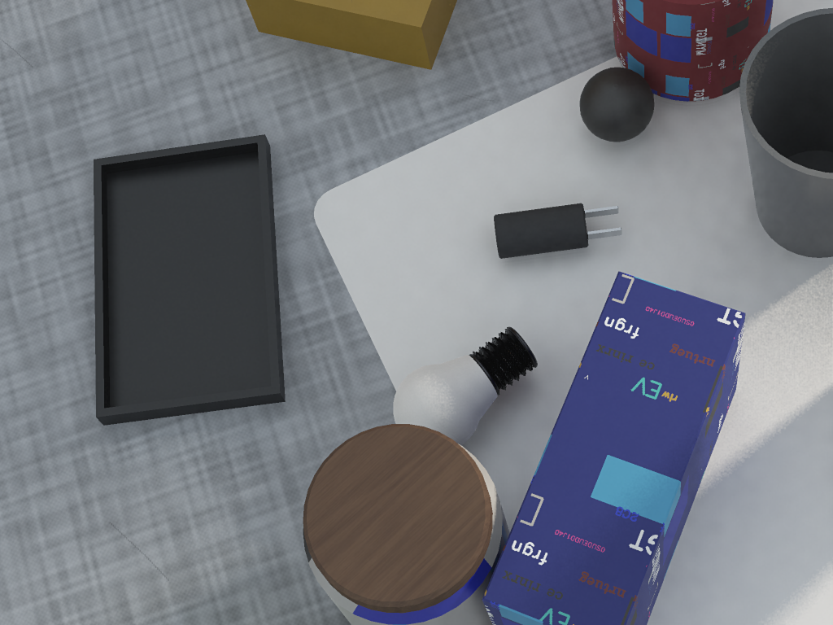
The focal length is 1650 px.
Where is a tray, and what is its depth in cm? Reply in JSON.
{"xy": [186, 281], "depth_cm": 89.7}
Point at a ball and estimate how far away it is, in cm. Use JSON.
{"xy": [617, 104], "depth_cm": 86.5}
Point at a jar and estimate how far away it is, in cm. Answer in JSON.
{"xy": [404, 529], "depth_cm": 71.3}
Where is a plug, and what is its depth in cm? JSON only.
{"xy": [547, 229], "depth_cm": 86.0}
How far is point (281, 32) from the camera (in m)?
0.949
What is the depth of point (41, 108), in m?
0.957
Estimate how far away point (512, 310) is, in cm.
86.8
